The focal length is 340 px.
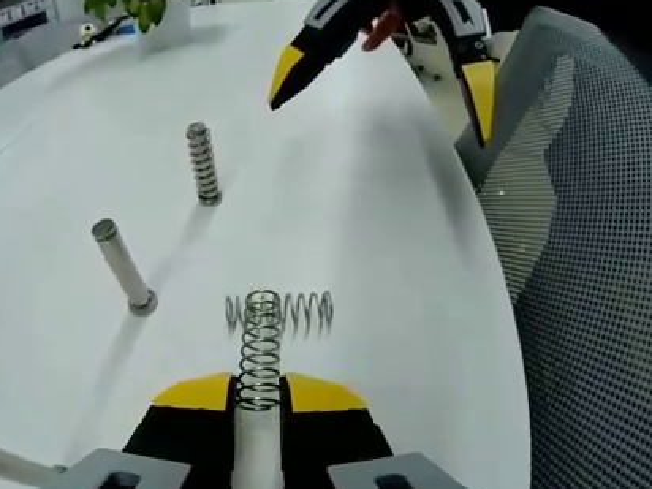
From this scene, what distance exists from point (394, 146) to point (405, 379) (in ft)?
0.69

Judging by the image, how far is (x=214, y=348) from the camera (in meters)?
0.15

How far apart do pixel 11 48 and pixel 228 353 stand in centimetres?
239.4

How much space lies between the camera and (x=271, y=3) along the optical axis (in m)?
1.20

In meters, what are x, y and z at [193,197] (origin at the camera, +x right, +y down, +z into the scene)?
(-0.096, -0.034, 0.229)

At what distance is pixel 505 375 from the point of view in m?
0.15

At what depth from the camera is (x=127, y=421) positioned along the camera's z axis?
0.12 m

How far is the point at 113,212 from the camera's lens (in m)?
0.21

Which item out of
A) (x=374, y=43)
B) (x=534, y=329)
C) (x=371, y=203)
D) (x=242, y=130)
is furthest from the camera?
(x=242, y=130)

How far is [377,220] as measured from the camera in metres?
0.22

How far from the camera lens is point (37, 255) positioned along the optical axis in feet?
0.57

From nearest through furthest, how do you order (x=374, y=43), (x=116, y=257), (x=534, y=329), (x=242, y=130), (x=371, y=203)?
(x=116, y=257), (x=534, y=329), (x=371, y=203), (x=374, y=43), (x=242, y=130)

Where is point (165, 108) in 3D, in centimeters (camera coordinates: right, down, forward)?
(-19.0, -16.5, 34.6)

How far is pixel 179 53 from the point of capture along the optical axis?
0.56 m

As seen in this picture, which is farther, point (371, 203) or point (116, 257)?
point (371, 203)

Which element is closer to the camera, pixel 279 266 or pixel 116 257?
pixel 116 257

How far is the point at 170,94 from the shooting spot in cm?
38.3

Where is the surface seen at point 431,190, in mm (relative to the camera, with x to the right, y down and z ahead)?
(82, -40, 247)

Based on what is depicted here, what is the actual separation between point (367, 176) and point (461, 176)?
3.29 inches

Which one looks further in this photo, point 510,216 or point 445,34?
point 510,216

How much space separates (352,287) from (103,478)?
0.497 ft

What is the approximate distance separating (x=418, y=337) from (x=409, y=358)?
1.3cm

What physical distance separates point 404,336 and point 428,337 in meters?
0.01
